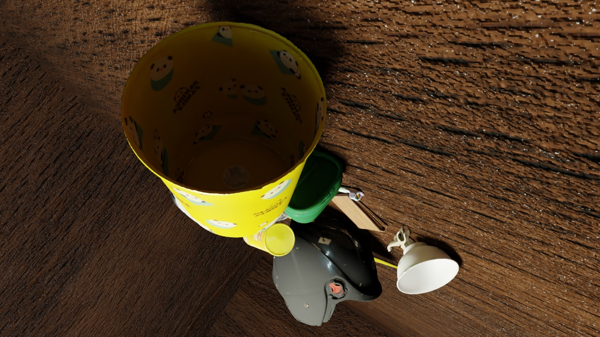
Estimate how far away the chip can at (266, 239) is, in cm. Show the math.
Opposite edges: (243, 238), (295, 238)
Physical size across the line of sight ≈ 12.5 cm
Size in the image = 295 - 243 = 52 px
Focal length ≈ 430 px
Distance from the camera = focal length × physical size / size in the image = 430 × 12.5 / 52 = 103.4 cm
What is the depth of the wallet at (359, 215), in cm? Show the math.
Opposite edges: (338, 193), (382, 231)
Physical size across the line of sight ≈ 12.4 cm
Size in the image = √((382 - 338)² + (231 - 193)²) = 58 px
Distance from the camera = focal length × physical size / size in the image = 430 × 12.4 / 58 = 91.9 cm
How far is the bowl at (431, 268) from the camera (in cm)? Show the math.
Opposite edges: (397, 268), (459, 268)
Physical size across the line of sight ≈ 11.8 cm
Size in the image = 459 - 397 = 62 px
Distance from the camera = focal length × physical size / size in the image = 430 × 11.8 / 62 = 81.8 cm
